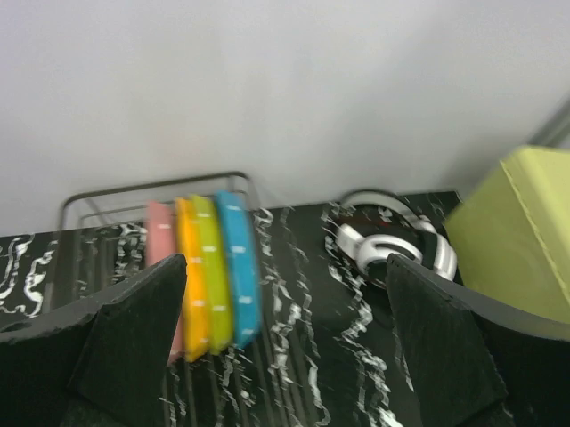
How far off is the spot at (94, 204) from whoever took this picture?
50.0 cm
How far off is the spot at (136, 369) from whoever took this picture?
10.1 cm
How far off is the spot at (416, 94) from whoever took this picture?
43.6 cm
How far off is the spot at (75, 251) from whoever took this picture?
53.2 cm
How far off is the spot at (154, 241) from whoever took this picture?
37.1 cm
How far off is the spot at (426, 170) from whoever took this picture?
59.5 cm
